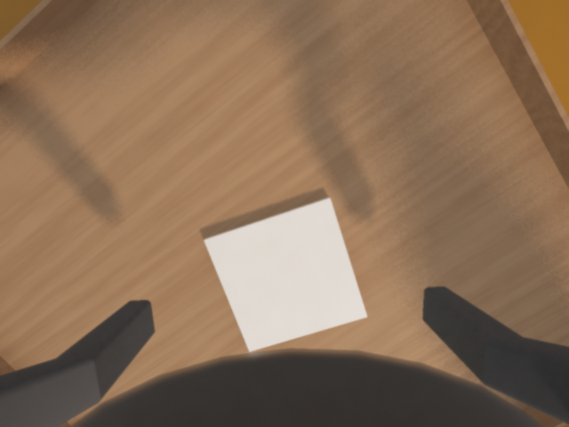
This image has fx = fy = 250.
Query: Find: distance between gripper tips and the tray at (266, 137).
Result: 7 centimeters
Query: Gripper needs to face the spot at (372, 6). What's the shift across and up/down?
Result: 3 centimeters to the right, 12 centimeters up
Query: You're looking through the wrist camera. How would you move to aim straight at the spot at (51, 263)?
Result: 12 centimeters to the left, 1 centimeter up
